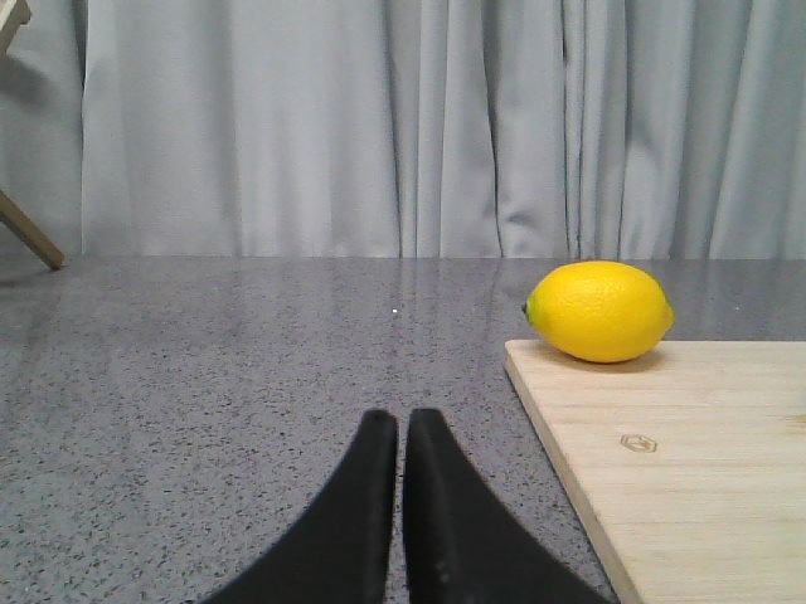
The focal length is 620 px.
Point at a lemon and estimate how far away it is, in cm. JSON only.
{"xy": [602, 311], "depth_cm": 37.6}
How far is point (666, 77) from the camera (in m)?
0.71
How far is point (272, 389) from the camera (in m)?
0.40
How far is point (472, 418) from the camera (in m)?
0.37
